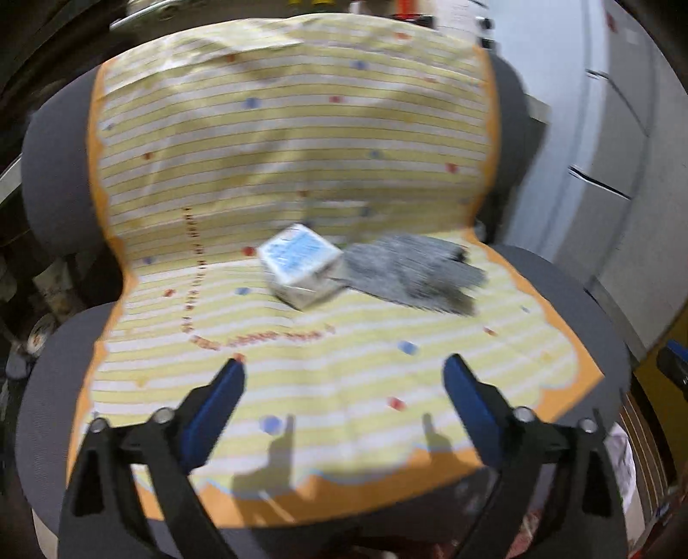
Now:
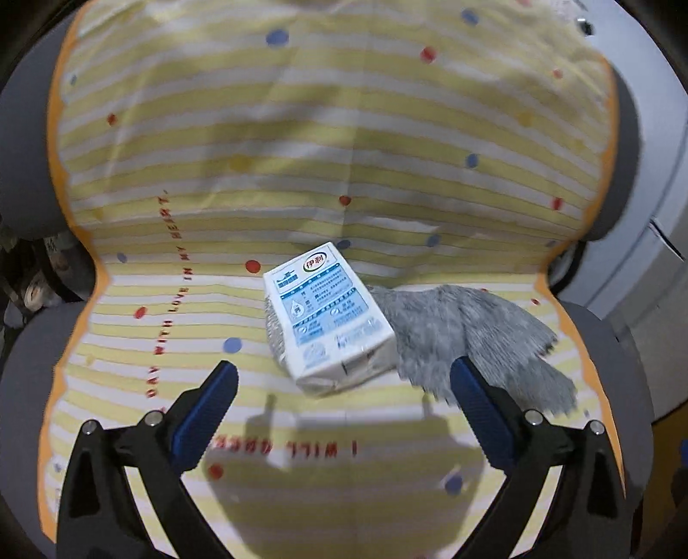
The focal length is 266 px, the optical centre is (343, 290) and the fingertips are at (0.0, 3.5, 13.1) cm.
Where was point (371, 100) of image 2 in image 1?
[308, 133]
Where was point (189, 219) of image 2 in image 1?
[204, 221]
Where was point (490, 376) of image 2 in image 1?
[416, 276]
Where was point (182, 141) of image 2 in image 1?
[201, 169]
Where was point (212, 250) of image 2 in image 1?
[219, 243]
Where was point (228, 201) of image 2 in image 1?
[231, 204]
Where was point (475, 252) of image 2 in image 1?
[401, 216]
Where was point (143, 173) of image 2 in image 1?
[172, 192]
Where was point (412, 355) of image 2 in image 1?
[361, 277]
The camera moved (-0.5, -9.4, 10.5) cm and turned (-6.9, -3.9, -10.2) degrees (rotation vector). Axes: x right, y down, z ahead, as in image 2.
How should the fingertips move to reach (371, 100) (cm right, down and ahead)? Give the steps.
In image 1: (308, 133)
Lens distortion: too large to triangulate
Depth by eye ≈ 13.8 cm
Right of the camera ≈ 1.8 cm
Down from the camera ≈ -12.2 cm
Offset = (right, down, depth) - fingertips = (1.8, -12.2, 13.8) - (0.0, 3.5, 13.1) = (1.8, -15.7, 0.7) cm
Between the fingers? no
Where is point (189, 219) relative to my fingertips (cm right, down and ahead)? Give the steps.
In image 1: (204, 221)
Lens distortion: too large to triangulate
Depth by eye ≈ 19.5 cm
Right of the camera ≈ -13.2 cm
Down from the camera ≈ -6.0 cm
Offset = (right, down, depth) - fingertips = (-13.2, -6.0, 19.5) - (0.0, 3.5, 13.1) = (-13.2, -9.5, 6.4) cm
Between the fingers? no
